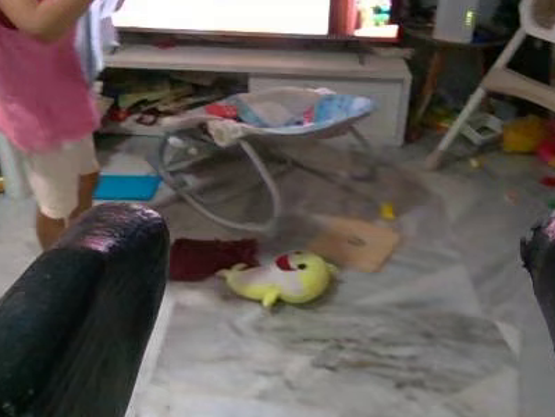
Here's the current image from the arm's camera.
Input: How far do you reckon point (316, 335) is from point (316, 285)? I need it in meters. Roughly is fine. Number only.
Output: 0.1
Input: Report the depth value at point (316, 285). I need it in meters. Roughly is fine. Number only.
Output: 1.3
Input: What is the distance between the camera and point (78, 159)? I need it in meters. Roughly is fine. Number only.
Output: 1.1
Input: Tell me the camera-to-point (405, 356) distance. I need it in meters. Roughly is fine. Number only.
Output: 1.2
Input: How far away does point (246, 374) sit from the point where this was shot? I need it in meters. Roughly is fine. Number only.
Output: 1.1
